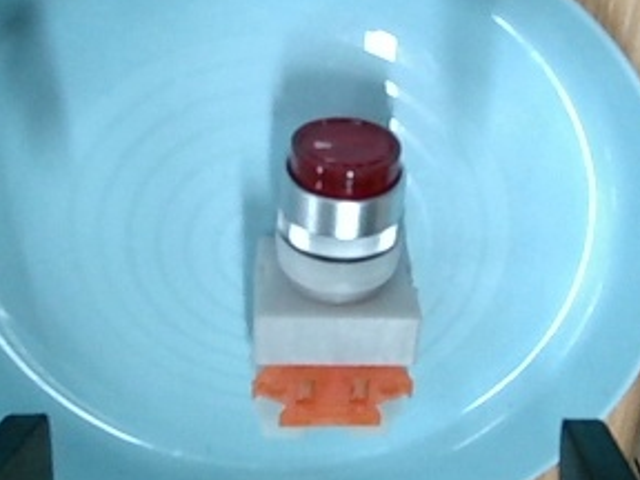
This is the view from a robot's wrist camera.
**Question:** i need the depth for the surface at (47, 98)
Use cm. Format: JSON
**Answer:** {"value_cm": 18.9}

**Question:** Please tell me the depth of the button as seen from the camera. Use cm. Format: JSON
**Answer:** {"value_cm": 17.9}

**Question:** Compute the depth of the surface at (538, 223) in camera coordinates. Use cm. Format: JSON
**Answer:** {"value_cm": 20.9}

**Question:** I need to know if the plate at (67, 243) is closer than 12 cm to the camera. Format: JSON
**Answer:** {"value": false}

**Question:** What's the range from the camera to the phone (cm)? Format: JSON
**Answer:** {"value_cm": null}

